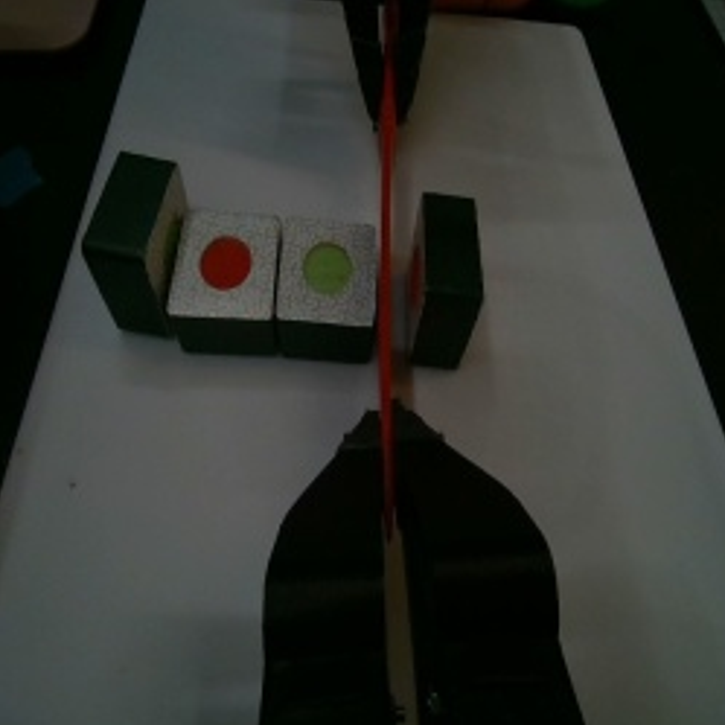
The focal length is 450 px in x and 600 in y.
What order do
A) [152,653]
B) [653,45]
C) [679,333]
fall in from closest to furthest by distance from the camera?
[152,653], [679,333], [653,45]

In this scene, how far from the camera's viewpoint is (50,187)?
0.199 meters

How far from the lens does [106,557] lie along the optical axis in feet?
0.453

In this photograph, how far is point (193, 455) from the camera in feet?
0.500

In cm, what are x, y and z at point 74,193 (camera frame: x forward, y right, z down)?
(19.8, -12.7, -5.6)

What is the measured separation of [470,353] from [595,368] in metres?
0.050

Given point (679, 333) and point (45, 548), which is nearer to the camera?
point (45, 548)

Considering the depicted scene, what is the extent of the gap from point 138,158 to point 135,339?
1.93 inches

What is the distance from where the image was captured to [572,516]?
151mm

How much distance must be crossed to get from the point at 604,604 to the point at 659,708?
0.079 ft

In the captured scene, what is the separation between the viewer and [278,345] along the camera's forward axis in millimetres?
167

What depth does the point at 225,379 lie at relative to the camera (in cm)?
16.4

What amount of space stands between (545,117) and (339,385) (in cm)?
16.4

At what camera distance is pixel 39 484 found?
14.6 centimetres

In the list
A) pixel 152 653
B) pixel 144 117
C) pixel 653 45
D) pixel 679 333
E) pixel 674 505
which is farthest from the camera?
pixel 653 45

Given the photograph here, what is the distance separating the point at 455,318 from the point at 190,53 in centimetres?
18.9

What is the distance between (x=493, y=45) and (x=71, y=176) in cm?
22.8

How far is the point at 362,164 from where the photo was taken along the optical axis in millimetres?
214

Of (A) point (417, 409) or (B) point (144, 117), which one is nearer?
(A) point (417, 409)

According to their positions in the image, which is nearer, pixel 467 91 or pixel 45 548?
pixel 45 548

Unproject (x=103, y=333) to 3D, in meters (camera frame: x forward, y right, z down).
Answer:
(0.170, -0.098, -0.008)

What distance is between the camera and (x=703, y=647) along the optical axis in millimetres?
136

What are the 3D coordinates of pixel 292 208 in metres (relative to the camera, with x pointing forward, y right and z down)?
(0.200, -0.031, -0.051)
